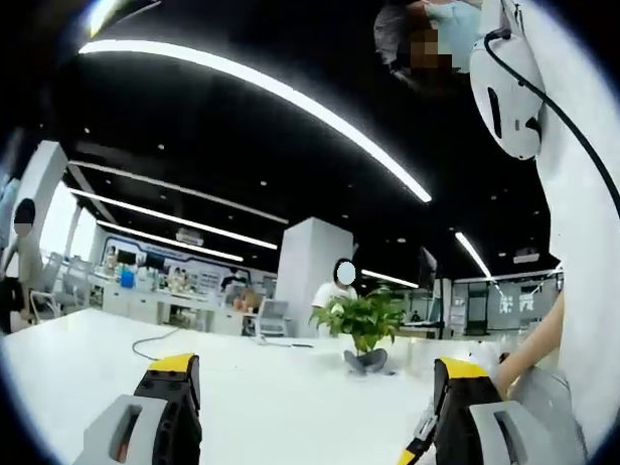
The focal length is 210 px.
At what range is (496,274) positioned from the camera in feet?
13.602

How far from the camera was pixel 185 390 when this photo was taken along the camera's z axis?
0.058m

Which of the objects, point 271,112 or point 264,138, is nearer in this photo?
point 271,112

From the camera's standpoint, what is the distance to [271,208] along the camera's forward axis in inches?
138.87

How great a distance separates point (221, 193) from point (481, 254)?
17.592 ft

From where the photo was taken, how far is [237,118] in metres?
1.886

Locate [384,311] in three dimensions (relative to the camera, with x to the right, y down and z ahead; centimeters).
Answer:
(29.3, 30.5, 75.3)

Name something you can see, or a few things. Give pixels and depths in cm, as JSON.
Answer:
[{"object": "white table", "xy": [269, 397], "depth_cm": 38.1}, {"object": "potted green plant", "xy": [361, 321], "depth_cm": 72.9}]

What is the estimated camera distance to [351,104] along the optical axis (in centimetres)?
157.5

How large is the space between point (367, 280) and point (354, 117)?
12.400 feet

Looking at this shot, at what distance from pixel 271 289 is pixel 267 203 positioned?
2.348m

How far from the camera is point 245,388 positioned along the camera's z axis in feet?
1.339

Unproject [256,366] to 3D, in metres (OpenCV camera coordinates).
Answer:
(-0.187, 0.440, 0.590)

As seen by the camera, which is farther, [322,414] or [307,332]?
[307,332]

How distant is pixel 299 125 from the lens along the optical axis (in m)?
1.977

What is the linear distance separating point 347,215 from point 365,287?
6.642 ft

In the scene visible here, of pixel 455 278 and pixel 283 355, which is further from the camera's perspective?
pixel 455 278

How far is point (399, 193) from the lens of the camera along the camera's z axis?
2751 mm
